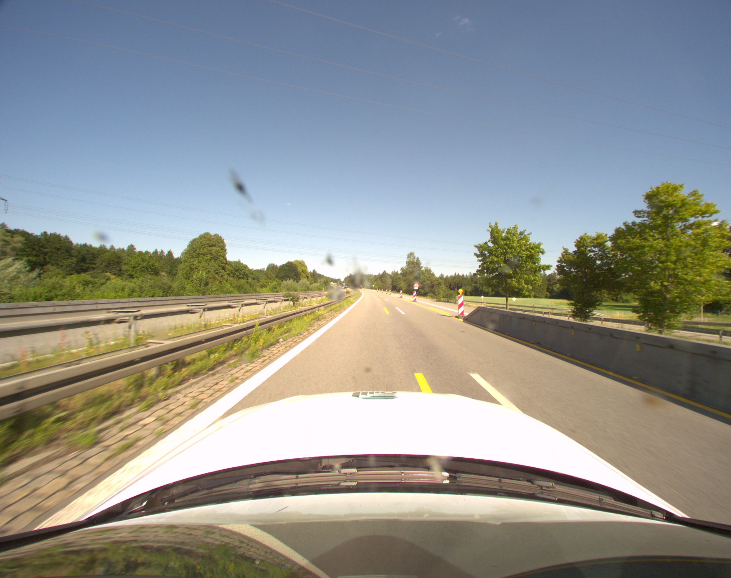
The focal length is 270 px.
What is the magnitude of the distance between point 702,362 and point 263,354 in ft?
23.9

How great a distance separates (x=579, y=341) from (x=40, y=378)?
8.08 metres

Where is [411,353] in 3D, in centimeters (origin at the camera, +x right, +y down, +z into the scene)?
(95, 149, 627)

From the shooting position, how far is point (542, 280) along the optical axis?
78.3 feet

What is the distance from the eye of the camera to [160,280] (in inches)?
913

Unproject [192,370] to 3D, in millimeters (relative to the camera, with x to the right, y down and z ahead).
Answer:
(-2954, 1352, 4540)

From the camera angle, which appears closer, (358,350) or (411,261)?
(358,350)

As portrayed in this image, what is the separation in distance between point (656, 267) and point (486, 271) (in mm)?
15616

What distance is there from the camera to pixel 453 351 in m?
6.45

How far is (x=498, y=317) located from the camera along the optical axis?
9.75 metres

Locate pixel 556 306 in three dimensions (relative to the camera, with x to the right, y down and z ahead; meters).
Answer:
(28.42, 2.91, 41.94)

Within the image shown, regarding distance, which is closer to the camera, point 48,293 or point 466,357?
point 466,357

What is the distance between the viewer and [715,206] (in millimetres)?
11219

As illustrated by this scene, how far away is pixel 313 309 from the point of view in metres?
13.3

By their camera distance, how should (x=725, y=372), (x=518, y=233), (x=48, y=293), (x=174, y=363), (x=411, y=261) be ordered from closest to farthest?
(x=725, y=372), (x=174, y=363), (x=48, y=293), (x=518, y=233), (x=411, y=261)

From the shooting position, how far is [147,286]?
71.7ft

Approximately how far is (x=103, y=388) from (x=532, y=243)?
25894 mm

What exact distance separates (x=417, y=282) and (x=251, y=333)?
5744 cm

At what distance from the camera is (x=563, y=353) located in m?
6.01

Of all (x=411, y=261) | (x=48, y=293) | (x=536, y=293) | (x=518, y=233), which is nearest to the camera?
(x=48, y=293)

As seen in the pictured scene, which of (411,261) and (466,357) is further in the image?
(411,261)

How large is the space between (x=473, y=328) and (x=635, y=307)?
9.35m

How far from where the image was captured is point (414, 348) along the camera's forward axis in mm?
6696
